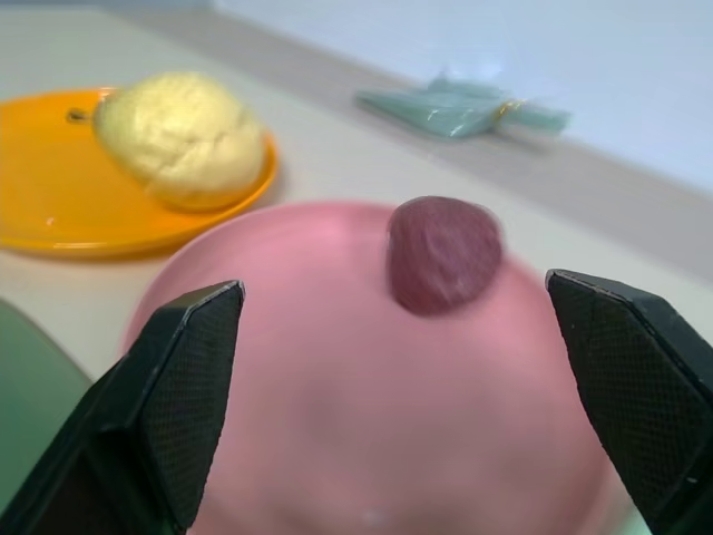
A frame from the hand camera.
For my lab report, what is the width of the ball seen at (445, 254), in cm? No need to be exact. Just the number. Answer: 6
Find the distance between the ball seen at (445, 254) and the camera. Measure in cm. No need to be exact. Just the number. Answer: 20
